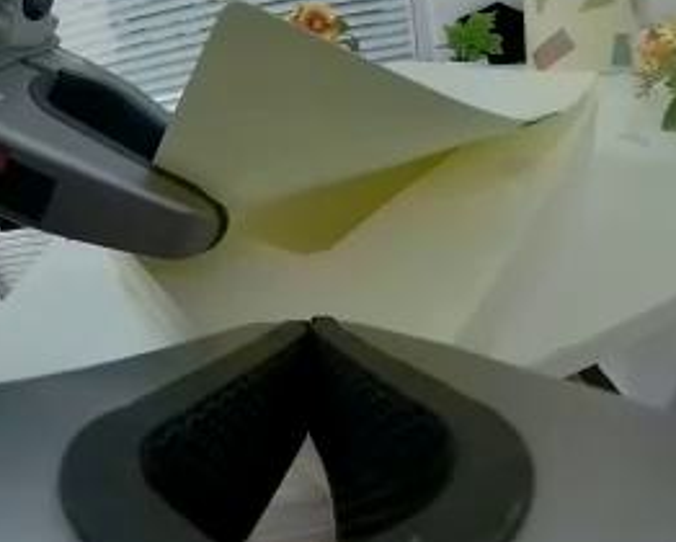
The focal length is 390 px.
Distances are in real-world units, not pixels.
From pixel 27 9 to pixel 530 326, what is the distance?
0.27 m

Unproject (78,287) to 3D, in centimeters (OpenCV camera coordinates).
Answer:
(-18.7, 2.3, 26.3)

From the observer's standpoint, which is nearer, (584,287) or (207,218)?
(207,218)

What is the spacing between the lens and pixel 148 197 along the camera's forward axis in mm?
115

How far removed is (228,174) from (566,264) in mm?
197

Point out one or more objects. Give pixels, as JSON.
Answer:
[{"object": "cover", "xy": [310, 101]}]

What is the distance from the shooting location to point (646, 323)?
18.9cm

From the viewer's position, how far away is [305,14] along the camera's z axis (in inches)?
18.27

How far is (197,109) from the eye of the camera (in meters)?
0.11

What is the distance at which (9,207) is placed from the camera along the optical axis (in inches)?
4.07

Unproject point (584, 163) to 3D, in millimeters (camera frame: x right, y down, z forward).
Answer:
(212, -77, 298)

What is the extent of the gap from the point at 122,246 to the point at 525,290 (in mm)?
197

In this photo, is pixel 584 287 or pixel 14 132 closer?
pixel 14 132

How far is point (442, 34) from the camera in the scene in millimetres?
614

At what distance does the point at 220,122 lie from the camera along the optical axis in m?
0.12

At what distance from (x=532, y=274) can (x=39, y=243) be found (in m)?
0.96

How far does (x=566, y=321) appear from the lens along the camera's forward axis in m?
0.19

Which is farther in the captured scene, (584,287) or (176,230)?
(584,287)
